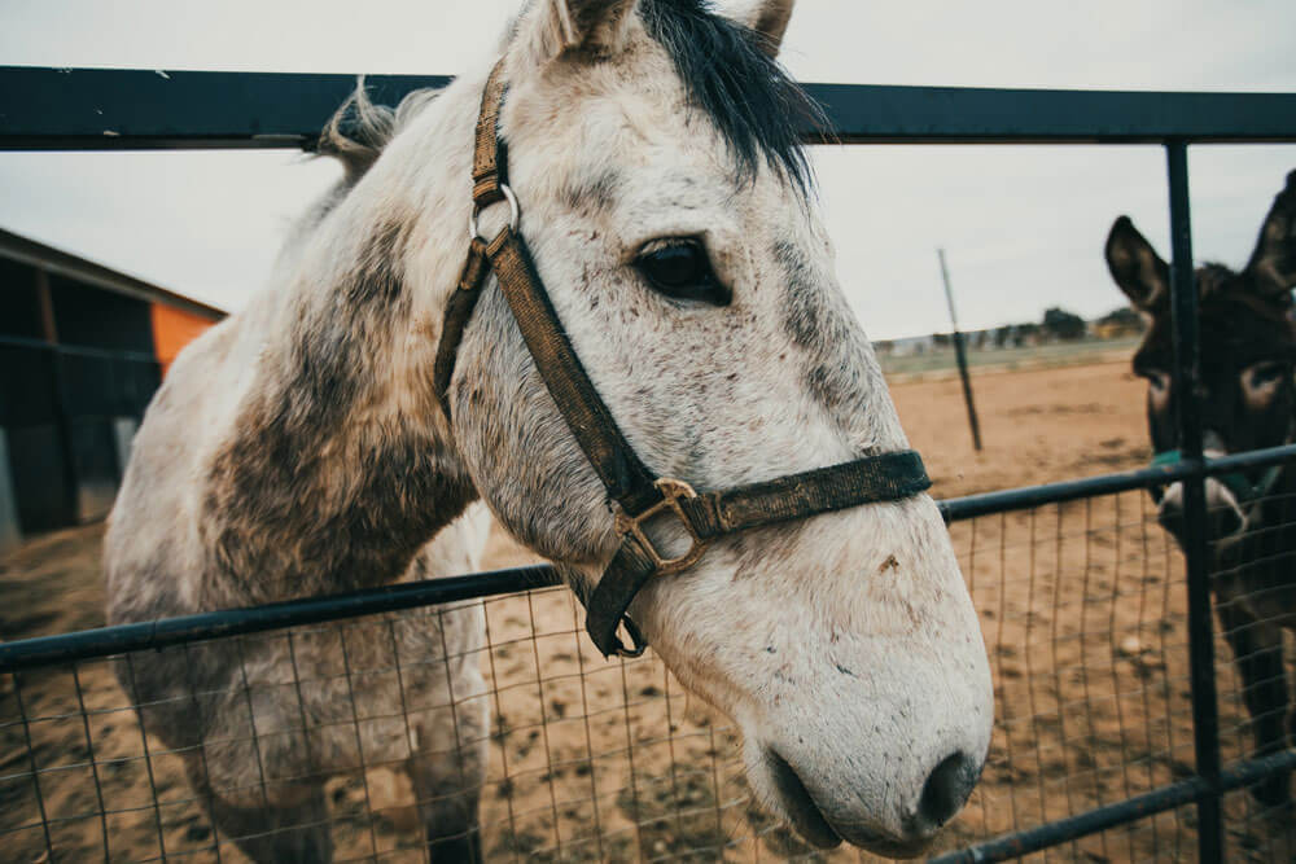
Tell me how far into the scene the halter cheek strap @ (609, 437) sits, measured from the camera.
The depth is 43.5 centimetres.
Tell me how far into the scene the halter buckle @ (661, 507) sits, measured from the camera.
The depth is 42.3 centimetres.
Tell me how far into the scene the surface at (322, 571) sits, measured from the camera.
The depth is 59.1 centimetres.
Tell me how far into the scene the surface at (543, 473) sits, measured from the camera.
The depth is 46.4 centimetres.
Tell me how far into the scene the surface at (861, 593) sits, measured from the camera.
The depth is 40.2 centimetres.
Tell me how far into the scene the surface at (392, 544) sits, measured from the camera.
The depth is 58.6 centimetres.
